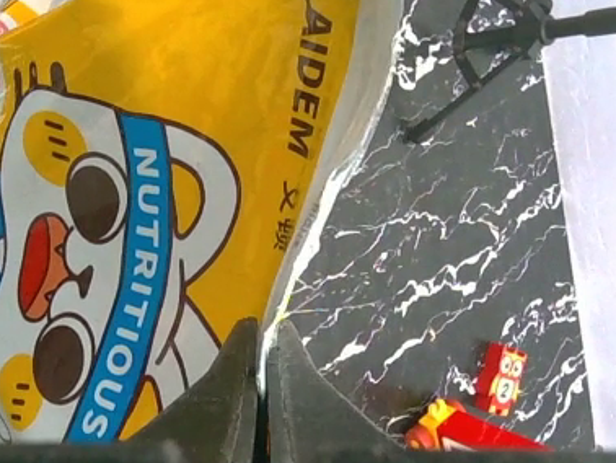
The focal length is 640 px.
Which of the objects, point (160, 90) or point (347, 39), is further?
point (160, 90)

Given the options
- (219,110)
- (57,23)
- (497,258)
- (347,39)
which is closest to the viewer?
(347,39)

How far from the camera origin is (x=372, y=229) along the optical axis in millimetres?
540

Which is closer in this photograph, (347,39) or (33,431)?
(347,39)

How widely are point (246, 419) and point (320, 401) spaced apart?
0.013 m

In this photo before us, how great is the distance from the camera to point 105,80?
0.557ft

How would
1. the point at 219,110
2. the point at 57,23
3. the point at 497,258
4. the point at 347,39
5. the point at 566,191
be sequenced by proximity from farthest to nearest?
the point at 566,191, the point at 497,258, the point at 57,23, the point at 219,110, the point at 347,39

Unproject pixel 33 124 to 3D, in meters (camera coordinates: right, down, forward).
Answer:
(-0.082, -0.032, 0.187)

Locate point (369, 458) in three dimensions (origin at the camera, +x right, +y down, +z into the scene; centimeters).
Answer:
(0.3, 1.2, 3.3)

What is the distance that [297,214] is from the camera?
137mm

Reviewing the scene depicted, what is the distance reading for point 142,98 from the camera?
163mm

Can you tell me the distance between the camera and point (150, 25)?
0.163m

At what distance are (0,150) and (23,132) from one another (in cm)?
1.4

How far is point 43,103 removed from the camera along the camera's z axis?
18.4 centimetres

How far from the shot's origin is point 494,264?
0.662 m

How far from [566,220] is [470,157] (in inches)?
7.99

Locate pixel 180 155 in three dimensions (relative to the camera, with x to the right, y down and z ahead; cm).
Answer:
(-3.2, -1.9, 15.7)

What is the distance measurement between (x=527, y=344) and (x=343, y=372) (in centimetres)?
28.5

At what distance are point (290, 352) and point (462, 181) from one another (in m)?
0.520

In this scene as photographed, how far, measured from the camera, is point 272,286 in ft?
0.449

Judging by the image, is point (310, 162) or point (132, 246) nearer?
point (310, 162)

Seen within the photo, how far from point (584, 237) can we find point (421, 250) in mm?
270

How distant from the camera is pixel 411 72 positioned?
55.1 centimetres
